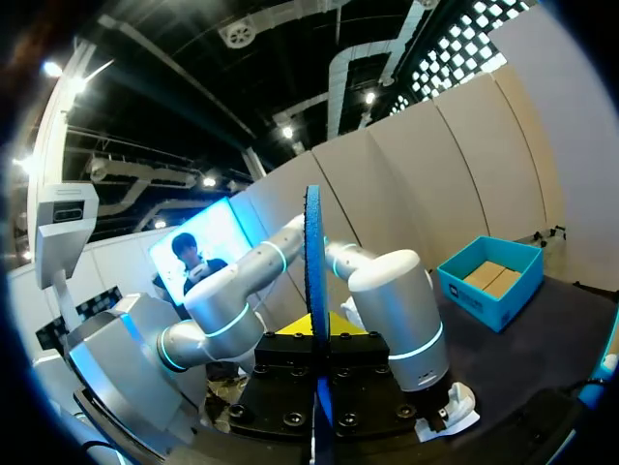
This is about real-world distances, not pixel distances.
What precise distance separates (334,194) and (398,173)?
70.3cm

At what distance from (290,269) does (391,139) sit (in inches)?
67.72

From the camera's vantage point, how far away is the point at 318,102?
433.7 cm

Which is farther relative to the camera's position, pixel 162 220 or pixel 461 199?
pixel 162 220

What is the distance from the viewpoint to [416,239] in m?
1.988

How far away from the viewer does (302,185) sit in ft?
6.309

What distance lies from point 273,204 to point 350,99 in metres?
4.497

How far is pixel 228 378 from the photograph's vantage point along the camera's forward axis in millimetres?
2051

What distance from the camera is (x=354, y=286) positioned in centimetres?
22.8

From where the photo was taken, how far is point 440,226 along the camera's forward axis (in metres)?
1.906

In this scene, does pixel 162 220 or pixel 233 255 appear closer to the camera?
pixel 233 255

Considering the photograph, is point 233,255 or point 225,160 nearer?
point 233,255

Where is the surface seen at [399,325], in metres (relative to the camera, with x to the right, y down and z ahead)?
(0.084, 0.096, 0.198)

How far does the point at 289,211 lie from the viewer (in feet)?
6.543

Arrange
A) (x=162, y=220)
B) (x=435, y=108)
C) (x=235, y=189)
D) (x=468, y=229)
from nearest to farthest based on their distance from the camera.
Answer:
(x=435, y=108) → (x=468, y=229) → (x=162, y=220) → (x=235, y=189)

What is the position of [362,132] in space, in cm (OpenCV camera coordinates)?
(40.0, -108.5, 186.4)

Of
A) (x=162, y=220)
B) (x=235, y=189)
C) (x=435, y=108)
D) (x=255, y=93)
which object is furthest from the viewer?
(x=235, y=189)

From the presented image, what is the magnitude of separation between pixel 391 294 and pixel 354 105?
590.2cm

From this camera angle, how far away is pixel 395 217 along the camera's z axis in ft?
6.406

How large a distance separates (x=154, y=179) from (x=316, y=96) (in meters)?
4.545

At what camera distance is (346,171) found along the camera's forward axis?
1887mm

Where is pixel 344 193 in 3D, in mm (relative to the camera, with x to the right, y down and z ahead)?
(207, -429, 1911)

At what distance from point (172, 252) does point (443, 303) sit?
6.891 ft
